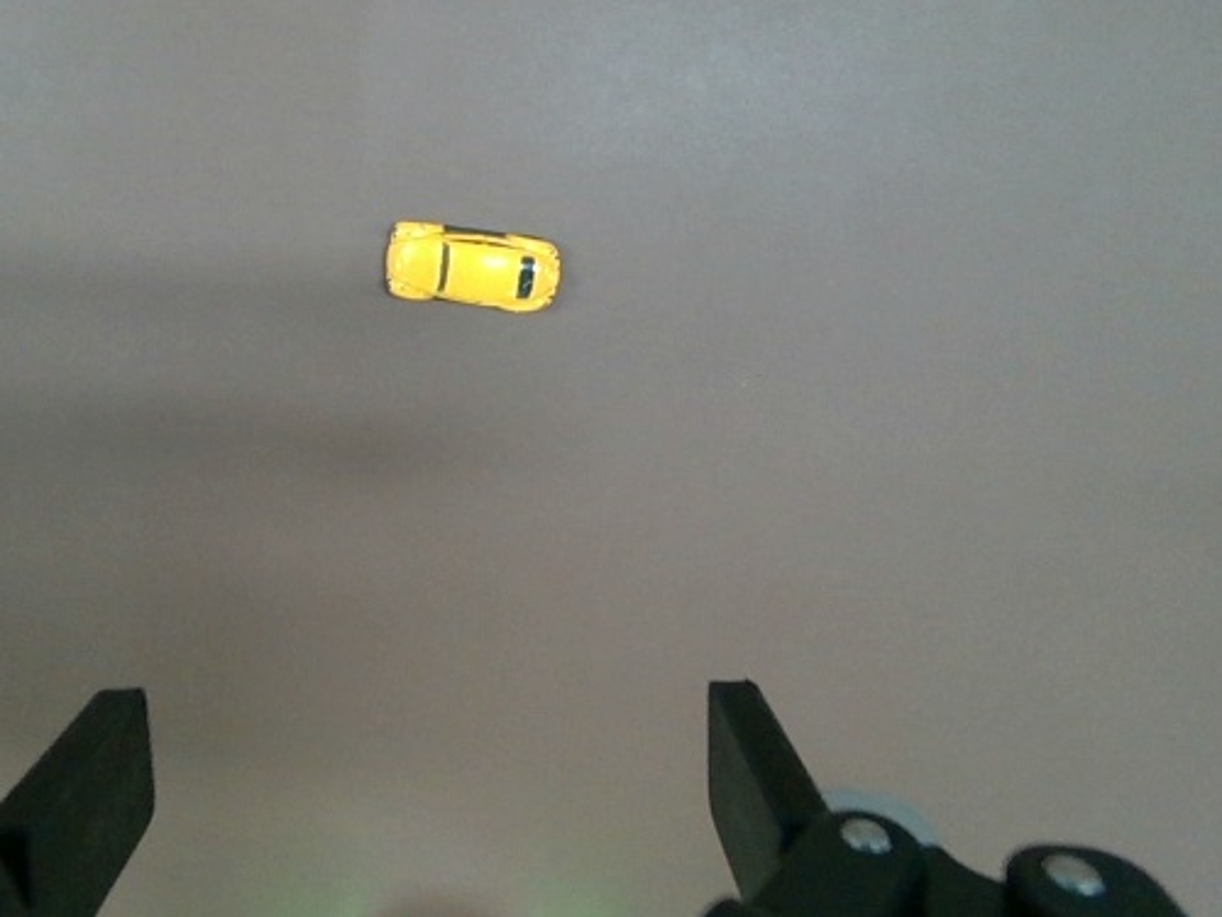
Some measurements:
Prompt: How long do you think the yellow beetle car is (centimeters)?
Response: About 10.4 centimeters.

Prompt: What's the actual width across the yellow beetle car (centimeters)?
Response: The yellow beetle car: about 4.4 centimeters.

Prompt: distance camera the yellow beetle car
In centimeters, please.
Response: Roughly 56.0 centimeters from the viewpoint.

